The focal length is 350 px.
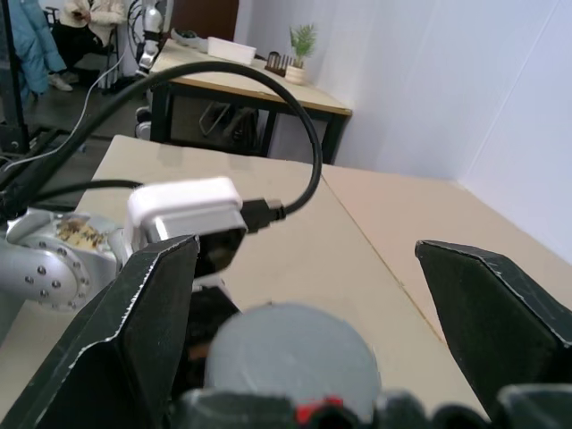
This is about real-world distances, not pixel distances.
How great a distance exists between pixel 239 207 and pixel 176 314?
7.8 centimetres

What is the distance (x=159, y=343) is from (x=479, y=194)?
90.9 cm

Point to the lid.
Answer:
(295, 358)

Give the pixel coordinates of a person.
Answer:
(27,46)

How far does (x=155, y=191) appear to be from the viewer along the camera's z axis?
0.460 feet

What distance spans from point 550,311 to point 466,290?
1.8 centimetres

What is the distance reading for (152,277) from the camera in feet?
0.23

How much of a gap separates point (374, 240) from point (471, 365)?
1.530ft

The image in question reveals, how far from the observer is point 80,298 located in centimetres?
22.2

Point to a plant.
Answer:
(303, 40)

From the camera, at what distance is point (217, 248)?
15.5cm

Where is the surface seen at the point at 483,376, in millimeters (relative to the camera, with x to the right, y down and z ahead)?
(44, 35, 74)

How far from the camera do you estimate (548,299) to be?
0.07 meters

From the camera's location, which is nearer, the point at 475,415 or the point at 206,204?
the point at 475,415

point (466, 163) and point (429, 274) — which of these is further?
point (466, 163)

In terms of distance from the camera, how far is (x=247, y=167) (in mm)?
699

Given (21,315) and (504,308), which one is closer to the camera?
(504,308)

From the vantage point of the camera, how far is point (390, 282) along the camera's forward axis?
450 millimetres

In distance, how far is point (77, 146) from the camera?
156 mm

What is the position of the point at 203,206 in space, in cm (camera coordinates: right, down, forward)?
(-3.1, -0.2, 14.4)
